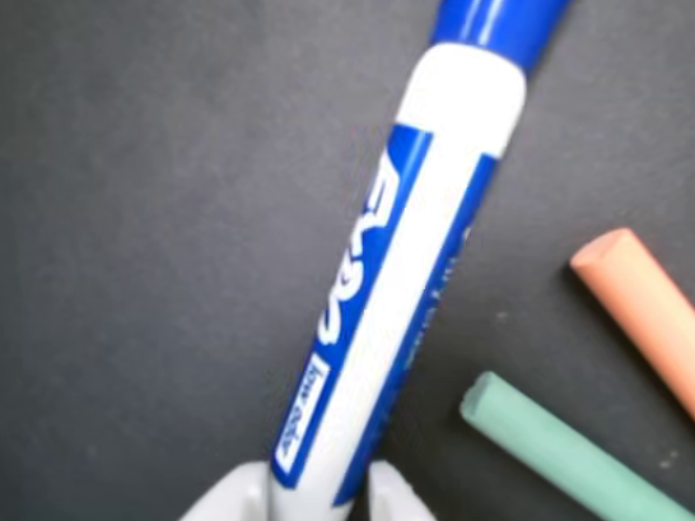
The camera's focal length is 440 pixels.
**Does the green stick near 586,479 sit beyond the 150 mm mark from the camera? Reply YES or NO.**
NO

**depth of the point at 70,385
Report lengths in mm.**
101

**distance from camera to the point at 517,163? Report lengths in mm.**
72

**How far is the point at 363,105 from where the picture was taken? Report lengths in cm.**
7.6

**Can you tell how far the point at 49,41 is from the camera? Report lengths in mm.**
86

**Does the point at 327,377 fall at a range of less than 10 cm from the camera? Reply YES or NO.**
YES

